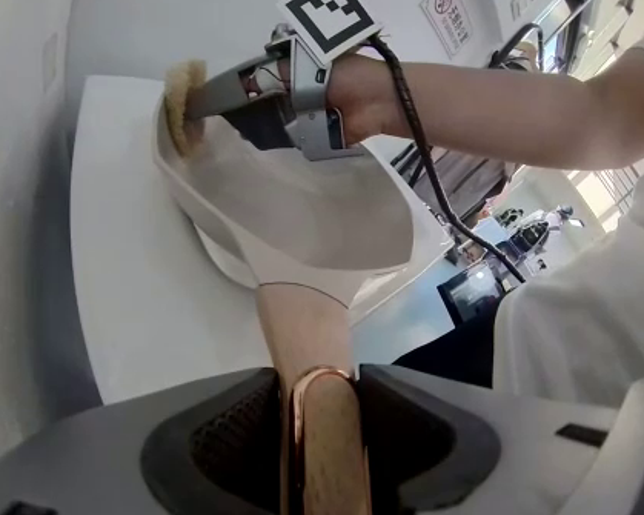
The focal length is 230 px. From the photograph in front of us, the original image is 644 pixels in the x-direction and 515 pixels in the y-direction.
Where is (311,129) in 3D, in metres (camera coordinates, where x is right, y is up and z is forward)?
(-0.010, 0.114, 0.189)

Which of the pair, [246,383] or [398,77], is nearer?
[246,383]

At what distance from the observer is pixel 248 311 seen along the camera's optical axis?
0.608 feet

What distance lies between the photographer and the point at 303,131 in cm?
19.0

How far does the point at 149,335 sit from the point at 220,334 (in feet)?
0.165

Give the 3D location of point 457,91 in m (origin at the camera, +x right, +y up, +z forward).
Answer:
(0.118, 0.143, 0.157)

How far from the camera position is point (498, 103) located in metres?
0.148

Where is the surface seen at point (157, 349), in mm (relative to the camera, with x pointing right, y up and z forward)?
(-109, -62, 130)

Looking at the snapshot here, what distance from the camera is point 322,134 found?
0.194m

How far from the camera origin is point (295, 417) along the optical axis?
7.8cm

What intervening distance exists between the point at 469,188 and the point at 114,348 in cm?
116.8

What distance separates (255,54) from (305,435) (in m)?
0.502

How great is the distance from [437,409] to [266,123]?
24.9cm

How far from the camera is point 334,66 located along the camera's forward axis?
156 mm

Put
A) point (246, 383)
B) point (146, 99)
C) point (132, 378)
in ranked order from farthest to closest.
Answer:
point (146, 99)
point (132, 378)
point (246, 383)

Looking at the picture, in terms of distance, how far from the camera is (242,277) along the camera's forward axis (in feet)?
0.630

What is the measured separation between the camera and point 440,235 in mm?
574

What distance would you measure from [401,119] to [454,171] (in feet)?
3.064

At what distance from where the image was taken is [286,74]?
6.08 inches

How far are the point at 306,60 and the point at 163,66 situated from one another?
11.76 inches

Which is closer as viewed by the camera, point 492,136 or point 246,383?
point 246,383

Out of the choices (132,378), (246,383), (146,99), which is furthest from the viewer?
(146,99)
